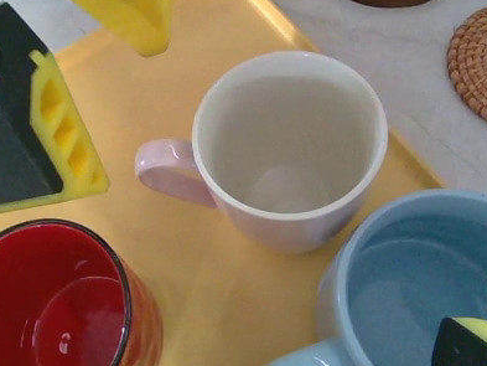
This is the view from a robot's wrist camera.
Tap the blue cup located at (x=454, y=298) on its side farthest from the white cup located at (x=290, y=148). Does it scoot left or right as the camera sees it?
1. right
2. left
Answer: 2
If someone wants to set a spoon beside the blue cup located at (x=454, y=298) on the same side as the gripper, which side, left or right, in the camera's view should they use?
1. right
2. left
Answer: 2
Hand placement for shoving the white cup located at (x=290, y=148) away from the gripper: left or right side of it, from the camera's view?
1. right
2. left
Answer: 2
